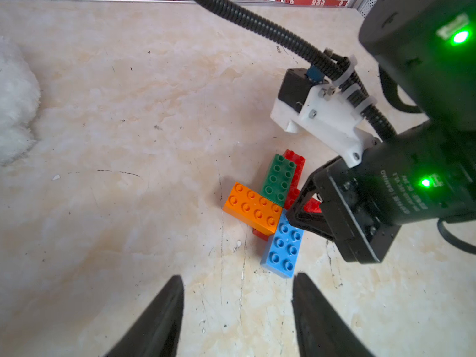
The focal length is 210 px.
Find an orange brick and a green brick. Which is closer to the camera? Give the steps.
Orange brick: at (248, 207), depth ≈ 23.8 cm
Green brick: at (277, 183), depth ≈ 26.2 cm
Compare the depths: 23.8 < 26.2
Answer: orange brick
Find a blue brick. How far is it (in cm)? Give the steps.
Pixel: (279, 258)
Opposite edges: (268, 238), (299, 249)
Size in pixels = √((299 - 268)² + (249 - 238)²) = 33 px
Physical size ≈ 3.4 cm
Depth = focal length · physical size / size in pixels = 210 · 3.4 / 33 = 21.6 cm
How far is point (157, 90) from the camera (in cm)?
32.9
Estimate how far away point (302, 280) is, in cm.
8.8
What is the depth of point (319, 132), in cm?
17.0
